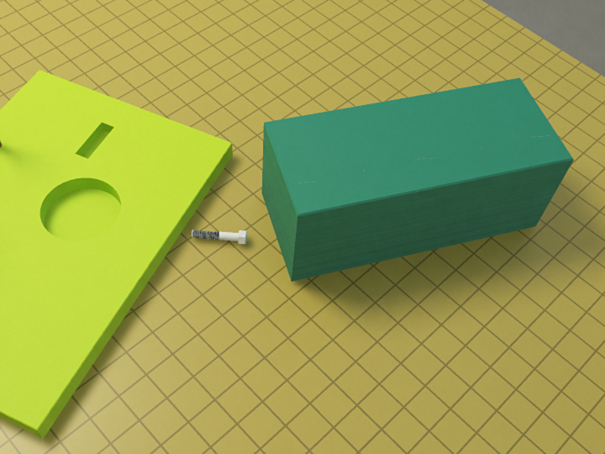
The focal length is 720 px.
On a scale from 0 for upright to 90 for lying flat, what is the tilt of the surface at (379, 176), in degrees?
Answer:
90
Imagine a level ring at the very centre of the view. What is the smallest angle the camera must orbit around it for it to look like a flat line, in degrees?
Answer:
55
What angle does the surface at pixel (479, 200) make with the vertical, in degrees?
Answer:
0
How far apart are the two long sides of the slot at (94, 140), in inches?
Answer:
0.4
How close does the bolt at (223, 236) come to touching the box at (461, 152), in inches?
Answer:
0.7
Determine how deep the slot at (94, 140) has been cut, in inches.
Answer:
0.3
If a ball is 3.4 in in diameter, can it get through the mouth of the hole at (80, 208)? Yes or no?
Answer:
no
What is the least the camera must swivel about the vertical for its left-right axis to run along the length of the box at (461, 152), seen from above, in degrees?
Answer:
17
